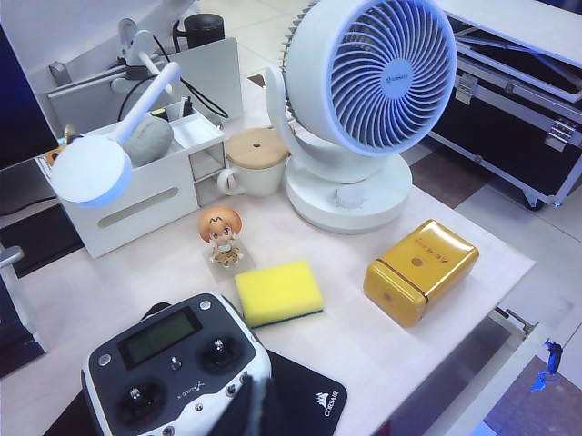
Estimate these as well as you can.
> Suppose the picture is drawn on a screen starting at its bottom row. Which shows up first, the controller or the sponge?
The controller
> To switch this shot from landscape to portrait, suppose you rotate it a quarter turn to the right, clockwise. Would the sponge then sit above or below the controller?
Below
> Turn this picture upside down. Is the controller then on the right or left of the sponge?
Right
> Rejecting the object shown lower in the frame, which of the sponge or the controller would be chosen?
The sponge
